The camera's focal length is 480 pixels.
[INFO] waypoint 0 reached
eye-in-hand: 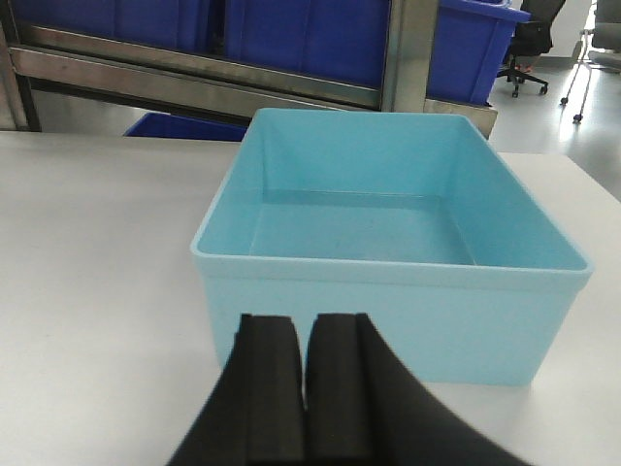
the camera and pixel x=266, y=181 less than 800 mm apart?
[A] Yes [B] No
[A]
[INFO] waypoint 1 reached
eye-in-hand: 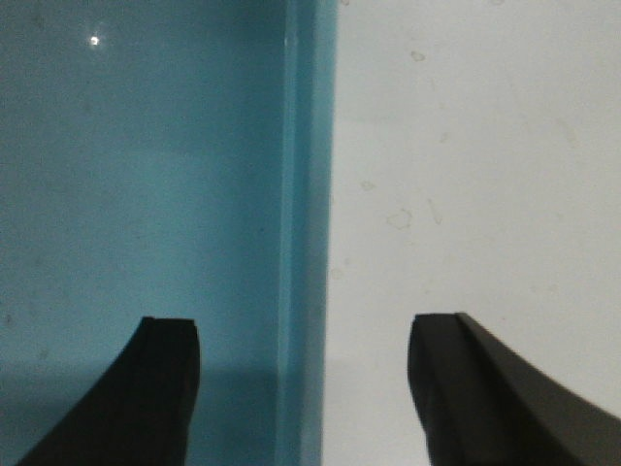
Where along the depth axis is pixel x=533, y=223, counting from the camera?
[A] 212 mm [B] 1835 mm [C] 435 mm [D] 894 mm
[A]
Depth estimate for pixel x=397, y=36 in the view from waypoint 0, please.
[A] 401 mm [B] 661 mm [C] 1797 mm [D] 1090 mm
[B]
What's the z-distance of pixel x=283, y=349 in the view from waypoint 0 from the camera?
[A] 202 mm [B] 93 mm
[B]
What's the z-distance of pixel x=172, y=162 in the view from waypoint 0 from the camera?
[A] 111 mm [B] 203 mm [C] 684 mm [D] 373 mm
[C]
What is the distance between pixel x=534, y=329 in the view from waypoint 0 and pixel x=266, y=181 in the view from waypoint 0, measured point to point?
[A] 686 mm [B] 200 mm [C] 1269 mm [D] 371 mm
[D]
